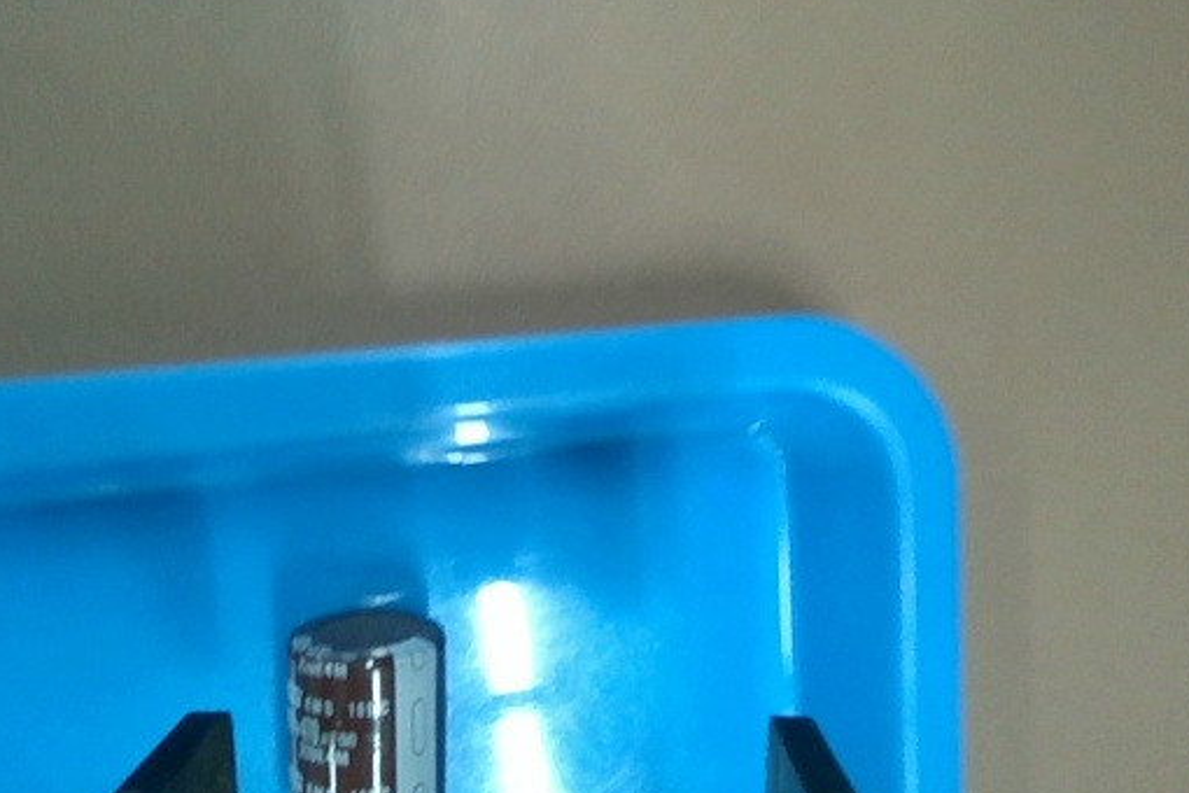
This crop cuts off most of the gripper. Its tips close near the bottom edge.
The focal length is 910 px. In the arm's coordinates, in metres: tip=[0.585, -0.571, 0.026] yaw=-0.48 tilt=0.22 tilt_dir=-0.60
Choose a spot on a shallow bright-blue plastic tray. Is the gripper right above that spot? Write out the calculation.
Shallow bright-blue plastic tray: at (877, 418)
Spot straight below the gripper: (478, 699)
Gap right in the image ≈ 0.075 m
Gap up in the image ≈ 0.062 m
Image right, in the arm's axes = (cos(yaw), sin(yaw)) = (cos(-0.48), sin(-0.48)) = (0.887, -0.462)
Image up, in the arm's axes = (-sin(yaw), cos(yaw)) = (0.462, 0.887)
Move = gap right × image right + gap up × image up = 0.075 × (0.887, -0.462) + 0.062 × (0.462, 0.887) = (0.095, 0.020) m
Goal = tip + move = (0.585, -0.571) + (0.095, 0.020) = (0.680, -0.551) m
Distance to move = √(0.095² + 0.020²) = 0.097 m
Lined up (within 0.02 m)? 0.097 ≥ 0.02, so no
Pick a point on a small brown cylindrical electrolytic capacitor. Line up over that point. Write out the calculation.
Small brown cylindrical electrolytic capacitor: at (367, 752)
Spot straight below the gripper: (478, 699)
Gap right in the image ≈ -0.023 m
Gap up in the image ≈ 0.006 m, after correcting for the viewing angle (in raw pixels, the point is below the landing spot)
Image right, in the arm's axes = (cos(yaw), sin(yaw)) = (cos(-0.48), sin(-0.48)) = (0.887, -0.462)
Image up, in the arm's axes = (-sin(yaw), cos(yaw)) = (0.462, 0.887)
Move = gap right × image right + gap up × image up = -0.023 × (0.887, -0.462) + 0.006 × (0.462, 0.887) = (-0.018, 0.016) m
Goal = tip + move = (0.585, -0.571) + (-0.018, 0.016) = (0.567, -0.555) m
Distance to move = √((-0.018)² + 0.016²) = 0.024 m
Lined up already (within 0.02 m)? 0.024 ≥ 0.02, so no
